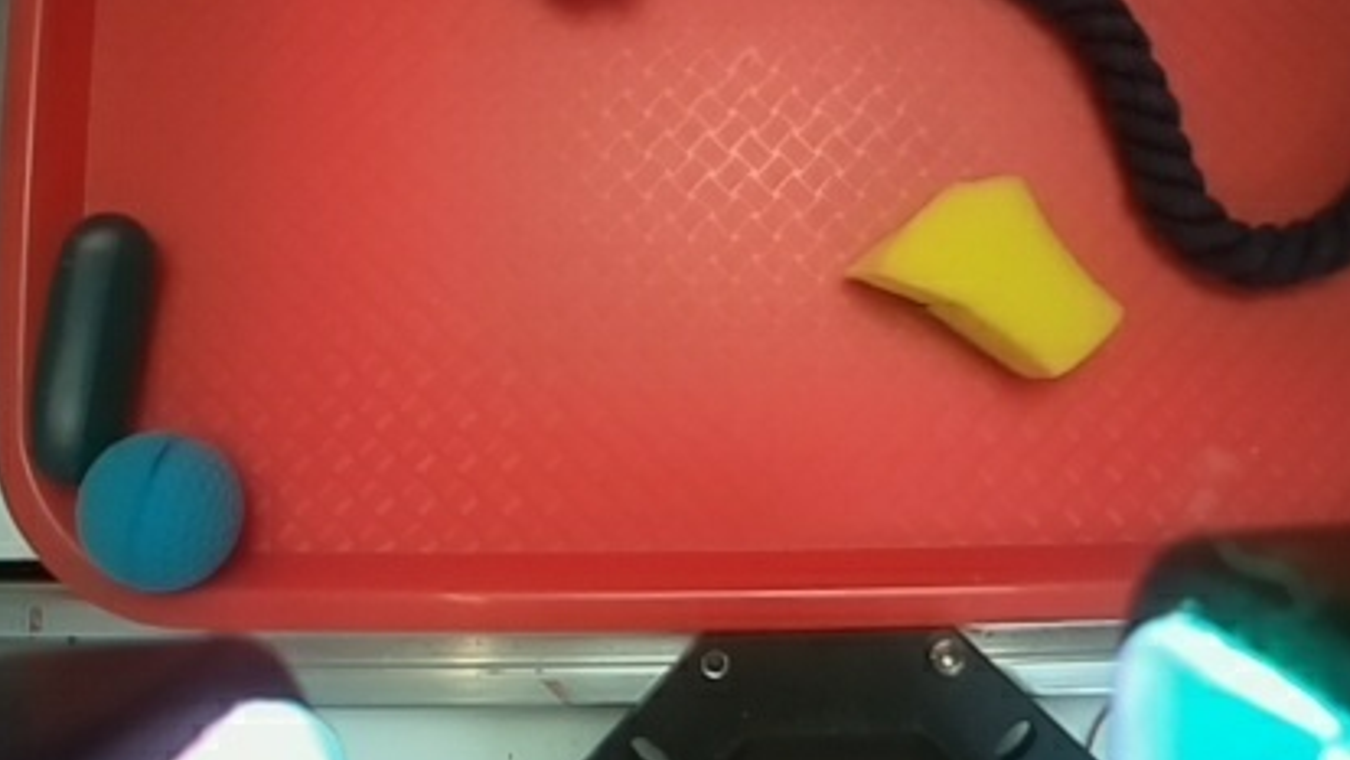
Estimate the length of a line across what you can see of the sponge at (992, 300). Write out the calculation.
Actual span ≈ 5.3 cm
Opposite edges: (921, 211), (1054, 376)
Span in the image = √((1054 − 921)² + (376 − 211)²) = 212 px
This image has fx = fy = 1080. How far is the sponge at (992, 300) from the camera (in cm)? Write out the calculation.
Depth = focal length × actual span ÷ span in the image = 1080 × 5.3 ÷ 212 = 27.0 cm
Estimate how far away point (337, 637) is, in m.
0.28
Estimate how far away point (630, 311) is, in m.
0.29
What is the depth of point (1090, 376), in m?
0.30
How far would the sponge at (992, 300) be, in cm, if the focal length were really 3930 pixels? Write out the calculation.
Depth = focal length × actual span ÷ span in the image = 3930 × 5.3 ÷ 212 = 98.2 cm
